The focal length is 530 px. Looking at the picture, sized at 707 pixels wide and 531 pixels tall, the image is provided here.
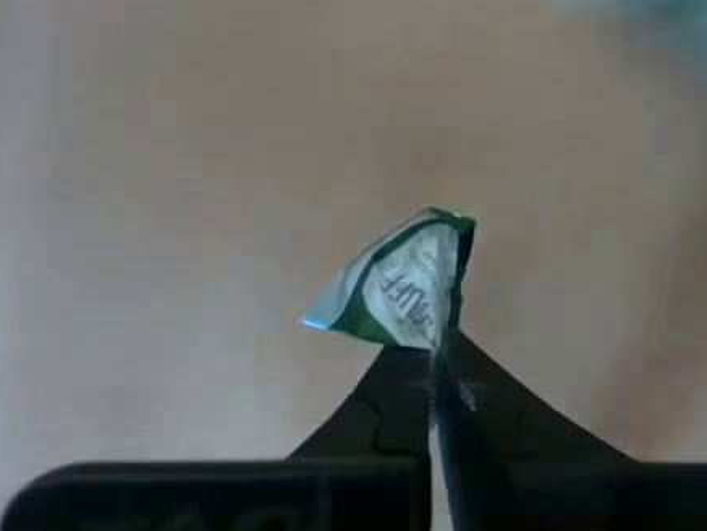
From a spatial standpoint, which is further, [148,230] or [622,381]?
[622,381]

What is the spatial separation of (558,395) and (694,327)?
0.130ft

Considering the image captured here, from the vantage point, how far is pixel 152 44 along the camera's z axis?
0.312 ft

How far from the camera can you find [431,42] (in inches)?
3.89

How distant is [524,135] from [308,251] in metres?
0.05

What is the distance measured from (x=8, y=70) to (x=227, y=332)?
0.06 metres

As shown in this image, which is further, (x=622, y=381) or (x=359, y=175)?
(x=622, y=381)

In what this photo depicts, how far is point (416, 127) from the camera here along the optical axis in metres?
0.10

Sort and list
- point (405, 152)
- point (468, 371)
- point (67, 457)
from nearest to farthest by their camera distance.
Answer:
point (468, 371), point (405, 152), point (67, 457)

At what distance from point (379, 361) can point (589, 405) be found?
0.08 m

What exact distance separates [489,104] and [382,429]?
7.0cm

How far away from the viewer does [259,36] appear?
96 millimetres

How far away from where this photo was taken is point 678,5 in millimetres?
99

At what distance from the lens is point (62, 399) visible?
123 mm

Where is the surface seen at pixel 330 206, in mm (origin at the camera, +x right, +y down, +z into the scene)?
(-5, -12, 110)

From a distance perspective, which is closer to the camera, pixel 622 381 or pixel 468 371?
pixel 468 371

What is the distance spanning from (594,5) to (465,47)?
0.03m

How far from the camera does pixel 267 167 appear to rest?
0.347 ft

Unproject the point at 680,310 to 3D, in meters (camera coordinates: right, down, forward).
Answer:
(0.084, 0.011, 0.129)

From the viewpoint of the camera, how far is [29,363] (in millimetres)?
118

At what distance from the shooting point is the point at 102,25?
93mm

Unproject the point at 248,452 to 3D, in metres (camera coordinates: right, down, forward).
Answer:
(-0.026, 0.047, 0.134)

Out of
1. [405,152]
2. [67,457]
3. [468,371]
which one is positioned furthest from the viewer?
[67,457]
